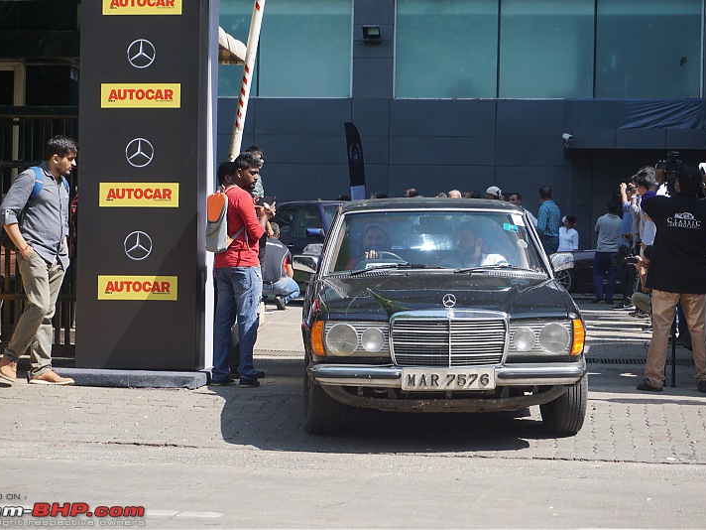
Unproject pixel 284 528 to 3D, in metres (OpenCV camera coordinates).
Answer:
(-0.33, 1.25, 5.10)

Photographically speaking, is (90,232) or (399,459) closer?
(399,459)

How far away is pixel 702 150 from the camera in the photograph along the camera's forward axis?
84.5 ft

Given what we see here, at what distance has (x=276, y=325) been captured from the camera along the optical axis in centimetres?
1503

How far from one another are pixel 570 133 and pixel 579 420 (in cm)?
1905

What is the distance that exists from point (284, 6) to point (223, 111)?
10.1 ft

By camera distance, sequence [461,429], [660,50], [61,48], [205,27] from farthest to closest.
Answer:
[660,50] → [61,48] → [205,27] → [461,429]

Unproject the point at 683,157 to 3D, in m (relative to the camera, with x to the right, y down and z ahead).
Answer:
(8.13, -2.65, 26.49)

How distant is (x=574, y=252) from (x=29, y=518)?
16002 millimetres

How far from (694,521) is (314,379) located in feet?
8.93

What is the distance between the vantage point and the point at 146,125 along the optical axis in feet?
31.1

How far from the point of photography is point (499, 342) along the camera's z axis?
23.2 feet

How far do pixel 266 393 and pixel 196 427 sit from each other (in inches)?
53.4

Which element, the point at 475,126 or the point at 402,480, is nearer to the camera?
the point at 402,480

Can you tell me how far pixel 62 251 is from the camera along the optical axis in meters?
9.40

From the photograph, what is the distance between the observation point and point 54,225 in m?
9.24

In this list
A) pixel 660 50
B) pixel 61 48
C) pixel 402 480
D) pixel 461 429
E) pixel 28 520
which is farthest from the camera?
pixel 660 50

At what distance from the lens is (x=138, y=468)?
6.61 m

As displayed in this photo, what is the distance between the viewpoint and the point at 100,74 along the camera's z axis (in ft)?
31.3

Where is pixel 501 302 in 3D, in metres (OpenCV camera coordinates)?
(0.99, 0.25, 7.17)

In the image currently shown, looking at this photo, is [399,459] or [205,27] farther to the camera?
[205,27]

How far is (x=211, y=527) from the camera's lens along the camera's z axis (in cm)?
508

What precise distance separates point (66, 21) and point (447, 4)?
50.8 ft
